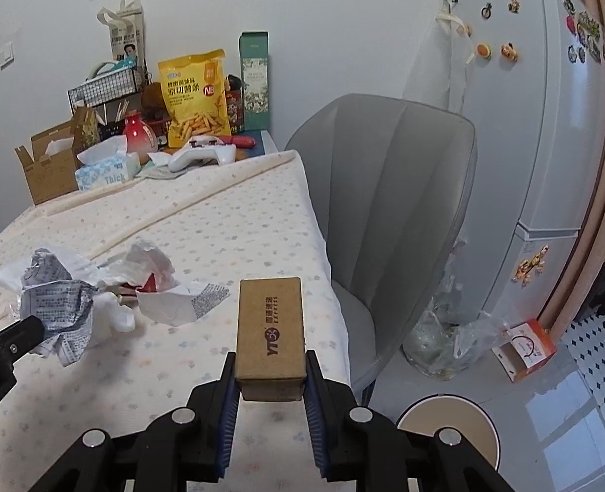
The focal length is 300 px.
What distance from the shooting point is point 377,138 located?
2.060 feet

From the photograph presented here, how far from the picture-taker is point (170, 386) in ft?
0.64

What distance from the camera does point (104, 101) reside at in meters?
0.74

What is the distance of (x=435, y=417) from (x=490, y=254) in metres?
0.67

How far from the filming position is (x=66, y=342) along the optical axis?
14.5 centimetres

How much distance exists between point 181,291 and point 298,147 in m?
0.56

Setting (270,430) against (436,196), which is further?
(436,196)

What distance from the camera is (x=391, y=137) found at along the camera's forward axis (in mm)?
606

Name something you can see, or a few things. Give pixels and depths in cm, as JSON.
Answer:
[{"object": "torn white paper", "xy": [181, 306], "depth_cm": 23.6}, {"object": "small brown cardboard box", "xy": [271, 333], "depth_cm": 10.8}, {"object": "white game controller", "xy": [203, 154], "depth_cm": 60.3}]

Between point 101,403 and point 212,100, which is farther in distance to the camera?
point 212,100

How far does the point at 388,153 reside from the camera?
61.3 cm

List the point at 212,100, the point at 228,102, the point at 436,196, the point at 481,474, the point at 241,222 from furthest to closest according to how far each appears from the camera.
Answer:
1. the point at 228,102
2. the point at 212,100
3. the point at 436,196
4. the point at 241,222
5. the point at 481,474

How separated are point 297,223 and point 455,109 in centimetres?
96.6

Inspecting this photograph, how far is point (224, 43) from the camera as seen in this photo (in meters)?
0.84

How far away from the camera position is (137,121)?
0.66 metres

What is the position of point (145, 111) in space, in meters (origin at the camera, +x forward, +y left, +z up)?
(0.858, 0.519, 0.482)

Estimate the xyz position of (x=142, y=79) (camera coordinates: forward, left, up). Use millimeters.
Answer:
(798, 513, 587)

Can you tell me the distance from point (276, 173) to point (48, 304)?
1.588 ft
